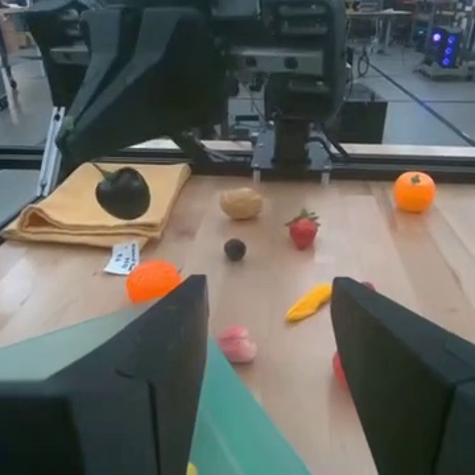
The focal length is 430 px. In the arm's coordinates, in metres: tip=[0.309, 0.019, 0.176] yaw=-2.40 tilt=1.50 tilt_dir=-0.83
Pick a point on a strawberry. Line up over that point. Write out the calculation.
Strawberry: pixel (304, 224)
Spot straight below the gripper: below the image
Error right in the image: about 0.075 m
Error up in the image: about 0.357 m
Image right, in the arm's axes = (cos(yaw), sin(yaw)) = (cos(-2.40), sin(-2.40)) = (-0.737, -0.675)
Image up, in the arm's axes = (-sin(yaw), cos(yaw)) = (0.675, -0.737)
Move = error right * image right + error up * image up = 0.075 * (-0.737, -0.675) + 0.357 * (0.675, -0.737) = (0.186, -0.314) m
Goal = tip + move = (0.309, 0.019) + (0.186, -0.314) = (0.495, -0.295) m
Length of the move = sqrt(0.186^2 + (-0.314)^2) = 0.365 m
Lined up already (within 0.02 m)? 0.365 >= 0.02, so no
